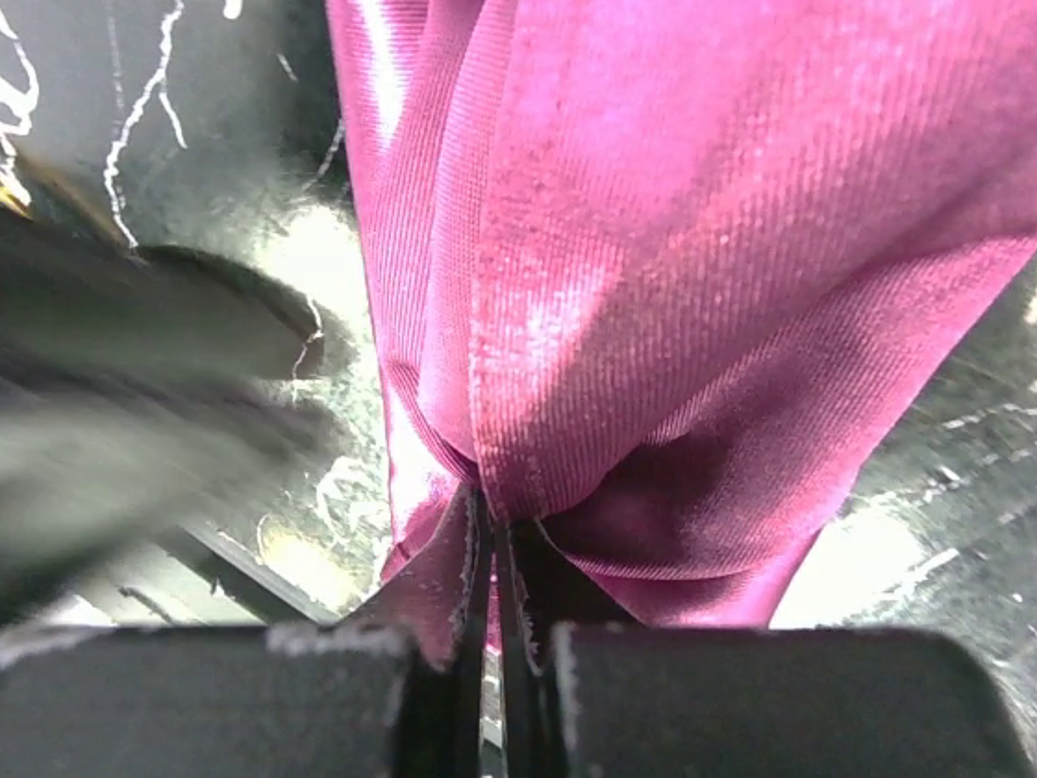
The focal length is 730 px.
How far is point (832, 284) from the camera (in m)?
0.086
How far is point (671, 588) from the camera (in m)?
0.122
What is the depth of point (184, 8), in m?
0.119
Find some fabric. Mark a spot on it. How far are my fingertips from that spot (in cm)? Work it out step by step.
Where the fingertips would meet: pixel (493, 497), depth ≈ 14.9 cm
Fabric: pixel (699, 200), depth ≈ 8.1 cm
Forward = object depth - fingertip depth = 8.1 - 14.9 = -6.8 cm
Right of the fingertips ≈ 2.4 cm
Down from the fingertips ≈ -4.2 cm
Total distance = sqrt(forward^2 + right^2 + down^2) = sqrt((-6.8)^2 + 2.4^2 + (-4.2)^2) = 8.3 cm
